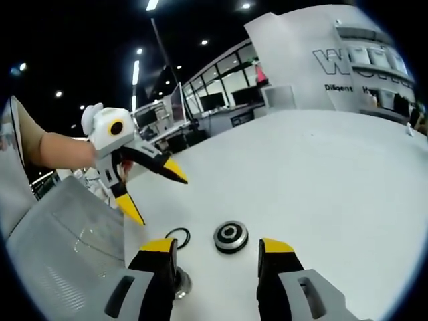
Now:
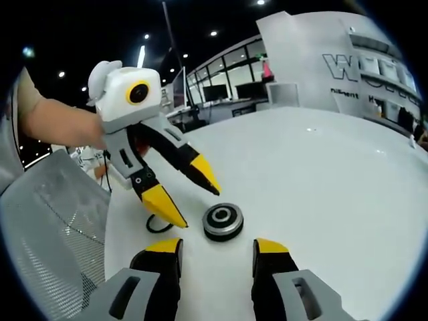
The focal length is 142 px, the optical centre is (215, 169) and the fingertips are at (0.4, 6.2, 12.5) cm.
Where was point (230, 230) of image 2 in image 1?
[237, 244]
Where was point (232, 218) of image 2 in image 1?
[238, 234]
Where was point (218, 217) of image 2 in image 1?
[226, 234]
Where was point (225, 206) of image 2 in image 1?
[232, 224]
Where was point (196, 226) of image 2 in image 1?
[208, 241]
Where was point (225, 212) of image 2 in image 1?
[232, 230]
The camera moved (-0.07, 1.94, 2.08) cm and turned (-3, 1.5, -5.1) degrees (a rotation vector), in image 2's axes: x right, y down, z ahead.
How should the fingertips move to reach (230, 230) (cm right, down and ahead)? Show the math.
Same point in image 1: (237, 244)
Lens distortion: too large to triangulate
Depth ≈ 12.3 cm
Right of the camera ≈ 1.4 cm
Down from the camera ≈ 5.6 cm
Offset = (right, down, depth) − fingertips = (1.4, 5.6, 12.3) − (0.4, 6.2, 12.5) = (1.0, -0.6, -0.2) cm
Between the fingers? yes
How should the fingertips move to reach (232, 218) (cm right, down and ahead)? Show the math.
Same point in image 1: (238, 234)
Lens distortion: small
With the camera's turn undone = (238, 234) rotated by (3, -1.5, 5.1) degrees = (228, 227)
Disparity in y = 227 − 218 = 9 px, too small to triangulate
Depth ≈ 13.3 cm
Right of the camera ≈ 1.7 cm
Down from the camera ≈ 4.8 cm
Offset = (right, down, depth) − fingertips = (1.7, 4.8, 13.3) − (0.4, 6.2, 12.5) = (1.3, -1.4, 0.8) cm
Between the fingers? maybe
